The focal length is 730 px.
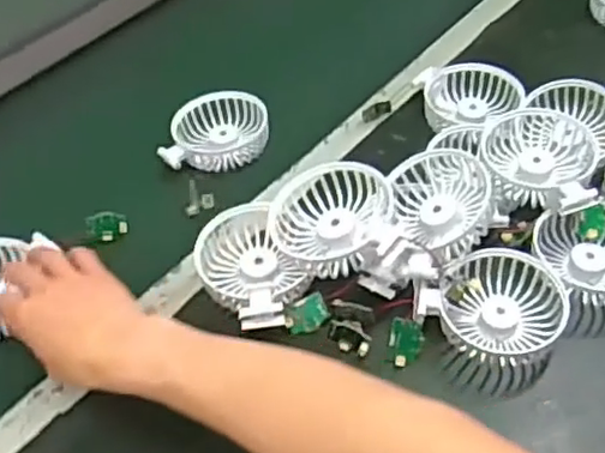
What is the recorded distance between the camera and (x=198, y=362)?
0.412m

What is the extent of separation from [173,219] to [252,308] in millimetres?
172

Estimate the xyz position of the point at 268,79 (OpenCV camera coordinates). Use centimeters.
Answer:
(-3.5, -15.1, 75.8)

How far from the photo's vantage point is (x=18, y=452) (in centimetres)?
50.1

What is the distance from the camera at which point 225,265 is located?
0.574 metres

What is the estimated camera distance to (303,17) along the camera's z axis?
0.863m

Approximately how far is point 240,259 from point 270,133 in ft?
0.593

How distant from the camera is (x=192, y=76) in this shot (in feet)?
2.523

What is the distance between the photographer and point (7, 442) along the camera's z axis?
1.682 feet

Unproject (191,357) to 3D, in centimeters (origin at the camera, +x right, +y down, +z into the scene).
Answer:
(-6.1, 7.3, 41.5)

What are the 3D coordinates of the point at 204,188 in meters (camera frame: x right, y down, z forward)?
(-0.088, -0.034, 0.675)

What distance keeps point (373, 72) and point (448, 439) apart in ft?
1.684

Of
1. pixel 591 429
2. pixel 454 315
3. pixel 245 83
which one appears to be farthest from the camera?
pixel 245 83

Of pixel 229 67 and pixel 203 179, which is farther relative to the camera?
pixel 229 67

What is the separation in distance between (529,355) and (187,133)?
0.382 m

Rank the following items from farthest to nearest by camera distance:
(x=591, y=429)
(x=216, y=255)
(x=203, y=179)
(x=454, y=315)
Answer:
(x=203, y=179) → (x=216, y=255) → (x=454, y=315) → (x=591, y=429)

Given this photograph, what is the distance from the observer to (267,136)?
2.289ft

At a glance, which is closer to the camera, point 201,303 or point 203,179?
point 201,303

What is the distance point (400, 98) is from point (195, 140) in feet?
0.651

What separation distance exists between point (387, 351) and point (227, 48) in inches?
16.97

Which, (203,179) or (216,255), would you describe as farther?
(203,179)

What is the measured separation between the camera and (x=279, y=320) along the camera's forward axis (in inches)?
20.55

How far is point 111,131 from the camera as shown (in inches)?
28.62
